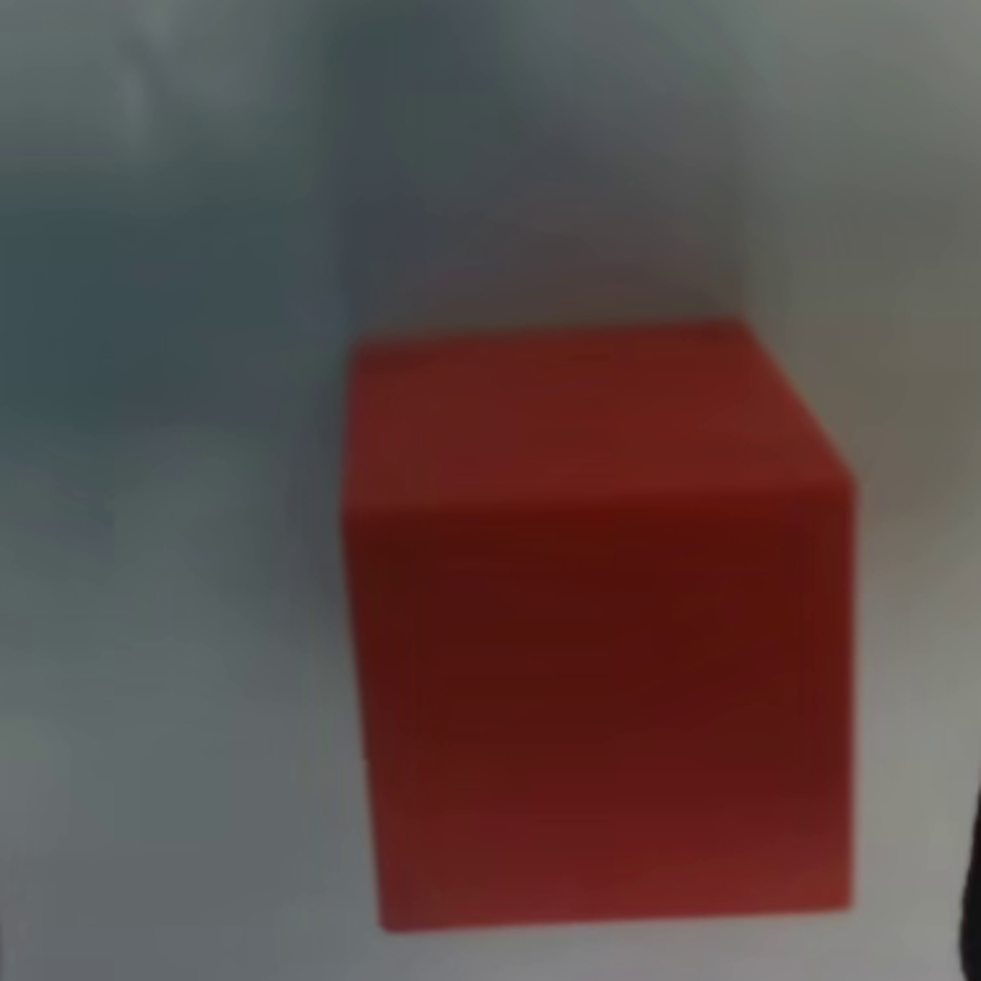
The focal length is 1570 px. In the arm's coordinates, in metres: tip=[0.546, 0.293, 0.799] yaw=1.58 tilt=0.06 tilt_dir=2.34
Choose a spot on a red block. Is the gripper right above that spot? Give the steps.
Red block: pixel (591, 620)
Going straight down, the gripper lands at: (501, 753)
Gap right in the image ≈ 0.008 m
Gap up in the image ≈ 0.011 m
Image right, in the arm's axes = (cos(yaw), sin(yaw)) = (cos(1.58), sin(1.58)) = (-0.009, 1.000)
Image up, in the arm's axes = (-sin(yaw), cos(yaw)) = (-1.000, -0.009)
Move = gap right * image right + gap up * image up = 0.008 * (-0.009, 1.000) + 0.011 * (-1.000, -0.009) = (-0.011, 0.008) m
New position = tip + move = (0.546, 0.293) + (-0.011, 0.008) = (0.535, 0.301) m
Length of the move = sqrt((-0.011)^2 + 0.008^2) = 0.014 m
Lined up (within 0.02 m)? 0.014 < 0.02, so yes
